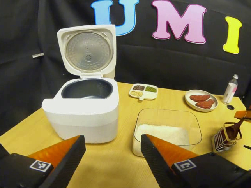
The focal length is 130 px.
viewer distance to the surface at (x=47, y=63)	87.7cm
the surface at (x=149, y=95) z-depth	67.9cm
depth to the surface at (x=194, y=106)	56.8cm
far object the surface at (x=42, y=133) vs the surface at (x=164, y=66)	the surface at (x=164, y=66)
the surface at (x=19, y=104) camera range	74.3cm
